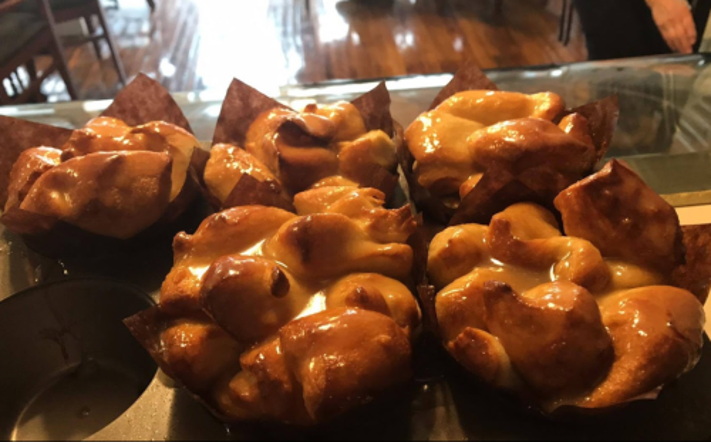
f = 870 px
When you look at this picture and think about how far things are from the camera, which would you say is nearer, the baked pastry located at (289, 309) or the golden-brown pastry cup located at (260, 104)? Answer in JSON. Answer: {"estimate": "baked pastry"}
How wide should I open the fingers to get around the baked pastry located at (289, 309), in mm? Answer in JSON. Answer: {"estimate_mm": 101}
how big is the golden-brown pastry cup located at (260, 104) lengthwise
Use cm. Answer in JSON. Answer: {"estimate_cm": 9.4}
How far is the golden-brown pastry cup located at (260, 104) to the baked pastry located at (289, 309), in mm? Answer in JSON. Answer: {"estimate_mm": 152}
